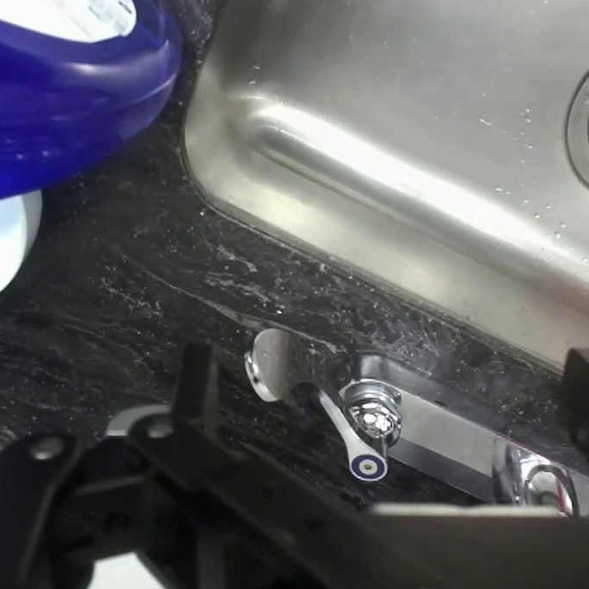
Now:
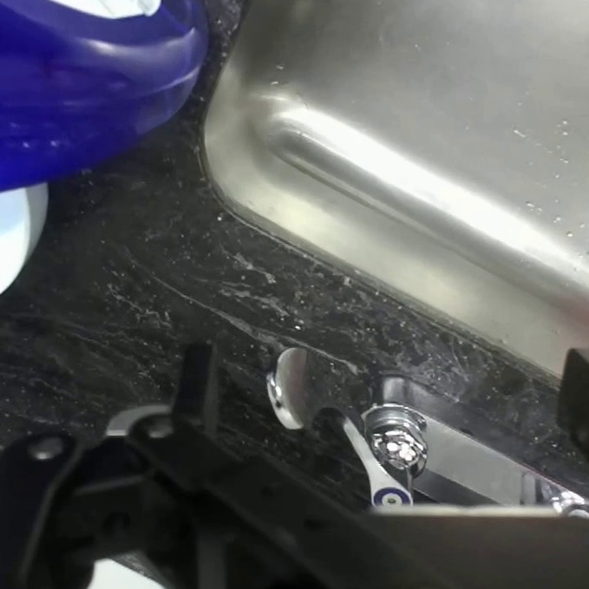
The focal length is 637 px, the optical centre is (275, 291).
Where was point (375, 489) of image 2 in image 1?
[352, 456]
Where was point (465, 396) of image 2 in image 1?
[436, 370]
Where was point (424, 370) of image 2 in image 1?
[398, 347]
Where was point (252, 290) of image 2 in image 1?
[236, 278]
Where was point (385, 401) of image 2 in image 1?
[363, 377]
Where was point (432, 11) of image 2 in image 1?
[398, 9]
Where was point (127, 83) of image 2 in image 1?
[108, 98]
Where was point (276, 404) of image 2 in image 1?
[253, 380]
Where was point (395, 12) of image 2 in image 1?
[364, 11]
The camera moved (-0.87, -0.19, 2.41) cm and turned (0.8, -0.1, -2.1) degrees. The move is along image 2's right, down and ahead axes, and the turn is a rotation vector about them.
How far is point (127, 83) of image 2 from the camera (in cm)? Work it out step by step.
Match in image 1: (108, 98)
Lens distortion: small
With the camera's turn undone = (108, 98) rotated by (-0.8, 0.1, 2.1) degrees = (117, 102)
Shift in y = 102 - 83 = 19 px
Pixels from centre = 102 - 291 = -189 px
Depth = (focal length × move down - pixels from centre × move ahead) / shift = (637 × (-0.19) - (-189) × 2.41) / 19 = (-121.03 - (-455.49)) / 19 = 334.46 / 19 = 17.6 cm
